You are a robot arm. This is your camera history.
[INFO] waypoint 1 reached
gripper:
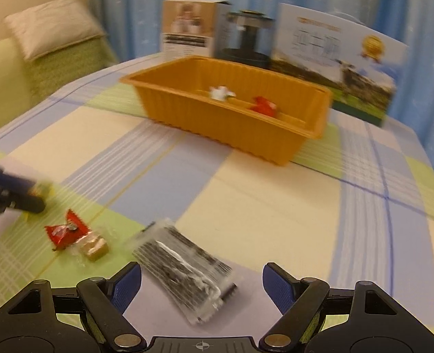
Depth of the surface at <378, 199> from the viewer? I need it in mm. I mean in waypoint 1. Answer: 285
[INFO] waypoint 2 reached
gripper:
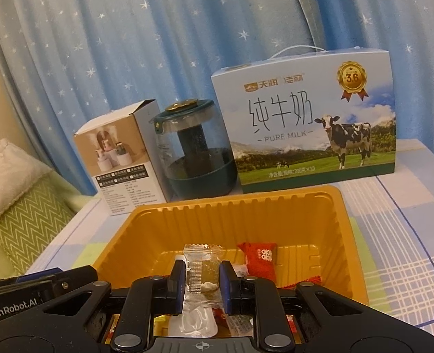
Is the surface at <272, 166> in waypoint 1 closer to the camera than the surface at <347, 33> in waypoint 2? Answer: Yes
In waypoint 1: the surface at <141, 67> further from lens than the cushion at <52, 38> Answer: No
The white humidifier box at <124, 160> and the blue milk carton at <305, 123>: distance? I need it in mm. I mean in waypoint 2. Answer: 303
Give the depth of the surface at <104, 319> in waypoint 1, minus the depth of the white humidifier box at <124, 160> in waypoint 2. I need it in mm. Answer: -368
